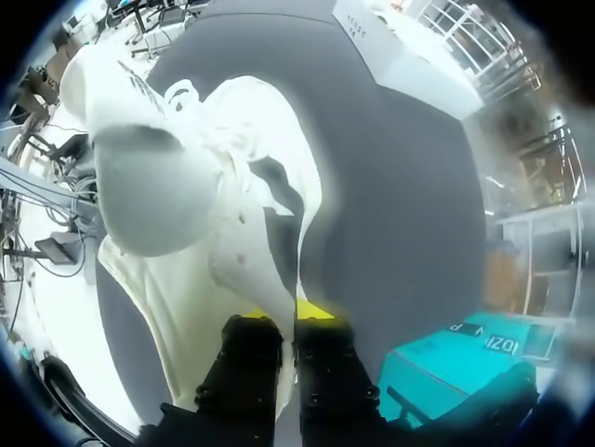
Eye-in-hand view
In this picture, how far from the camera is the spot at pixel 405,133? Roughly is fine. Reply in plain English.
In this image, the depth of the spot at pixel 405,133 is roughly 10 inches.

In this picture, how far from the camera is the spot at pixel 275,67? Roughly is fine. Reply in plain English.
In this image, the depth of the spot at pixel 275,67 is roughly 9 inches.

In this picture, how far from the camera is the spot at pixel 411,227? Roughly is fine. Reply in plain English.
In this image, the depth of the spot at pixel 411,227 is roughly 9 inches.

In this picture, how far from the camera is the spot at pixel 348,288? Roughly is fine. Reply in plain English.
In this image, the depth of the spot at pixel 348,288 is roughly 8 inches.

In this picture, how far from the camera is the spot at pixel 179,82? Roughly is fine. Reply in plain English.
In this image, the depth of the spot at pixel 179,82 is roughly 8 inches.

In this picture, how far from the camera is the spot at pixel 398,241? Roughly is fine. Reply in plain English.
In this image, the depth of the spot at pixel 398,241 is roughly 9 inches.

